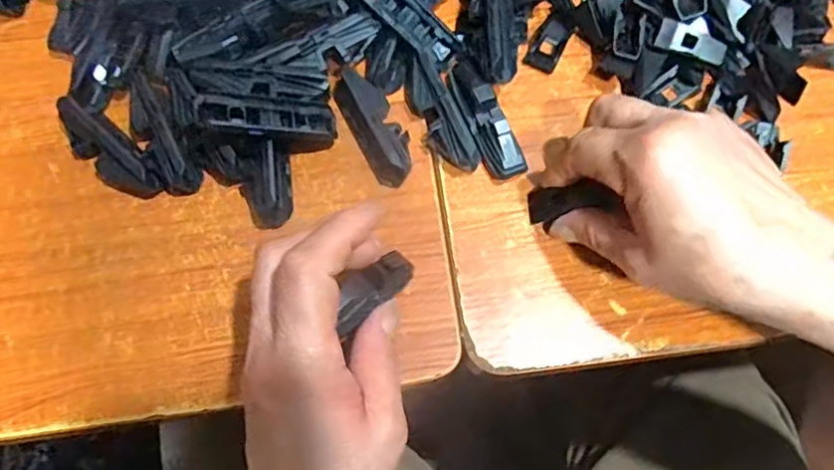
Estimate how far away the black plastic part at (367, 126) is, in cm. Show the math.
Endpoints: (341, 66), (403, 182)
True span ≈ 7.3 cm
Span in the image = √((403 - 341)² + (182 - 66)²) = 132 px
Focal length ≈ 610 px
Depth = focal length · true span / span in the image = 610 · 7.3 / 132 = 33.7 cm
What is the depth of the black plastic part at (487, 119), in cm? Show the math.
Endpoints: (458, 60), (512, 177)
True span ≈ 7.2 cm
Span in the image = √((512 - 458)² + (177 - 60)²) = 129 px
Depth = focal length · true span / span in the image = 610 · 7.2 / 129 = 34.0 cm
